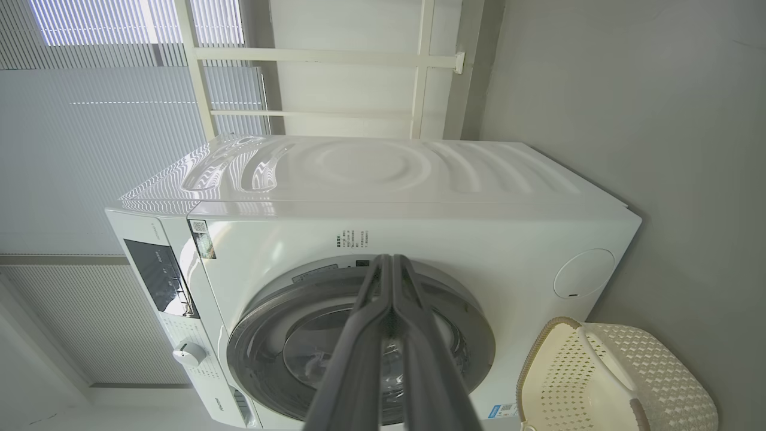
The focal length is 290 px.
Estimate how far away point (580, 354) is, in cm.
49.5
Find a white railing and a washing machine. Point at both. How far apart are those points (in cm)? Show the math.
White railing: pixel (421, 60), depth ≈ 100.1 cm
Washing machine: pixel (254, 229), depth ≈ 38.1 cm
Offset in the image plane ≈ 62.7 cm
Depth offset = 100.1 − 38.1 = 62.0 cm
Total distance = √(offset in the image plane² + depth offset²) = √(62.7² + 62.0²) = 88.2 cm
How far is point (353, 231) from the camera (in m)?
0.397
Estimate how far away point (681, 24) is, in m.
0.374
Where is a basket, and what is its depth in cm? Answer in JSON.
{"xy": [602, 389], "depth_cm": 51.8}
